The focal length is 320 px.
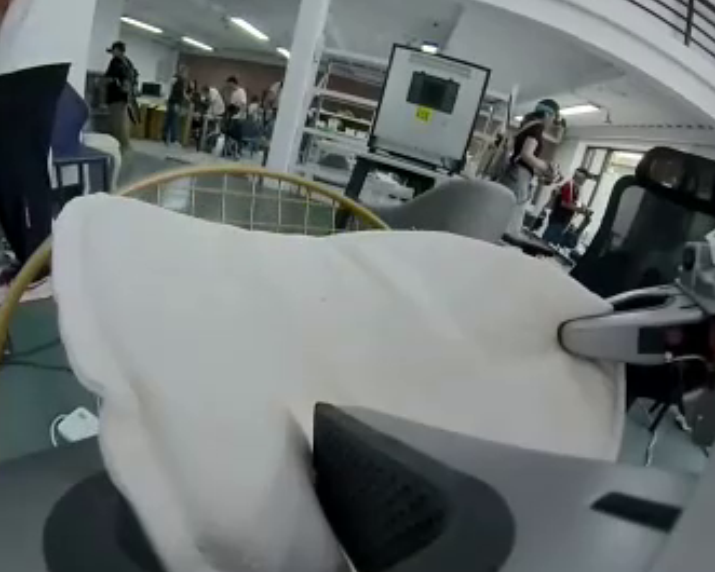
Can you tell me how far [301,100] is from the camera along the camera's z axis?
275.4cm

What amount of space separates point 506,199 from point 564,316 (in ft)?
2.135

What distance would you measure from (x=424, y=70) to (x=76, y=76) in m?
2.035

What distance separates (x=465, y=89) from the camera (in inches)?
48.24

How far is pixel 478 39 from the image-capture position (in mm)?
3344

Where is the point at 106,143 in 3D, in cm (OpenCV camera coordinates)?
(-167.4, -96.6, 166.1)

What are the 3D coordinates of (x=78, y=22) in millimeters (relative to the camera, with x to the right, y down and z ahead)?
(-1570, -1572, 1098)

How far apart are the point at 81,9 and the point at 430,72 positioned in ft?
6.710

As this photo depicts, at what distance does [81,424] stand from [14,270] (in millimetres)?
715

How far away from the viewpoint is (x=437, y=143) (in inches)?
52.27

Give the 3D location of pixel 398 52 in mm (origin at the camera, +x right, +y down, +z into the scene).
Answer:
(213, -947, 1178)

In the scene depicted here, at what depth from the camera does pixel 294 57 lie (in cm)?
260.6

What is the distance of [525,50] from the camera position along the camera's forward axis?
3.215 m

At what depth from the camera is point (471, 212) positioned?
32.70 inches

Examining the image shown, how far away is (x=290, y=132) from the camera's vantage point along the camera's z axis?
9.507ft

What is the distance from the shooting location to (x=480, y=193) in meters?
0.791
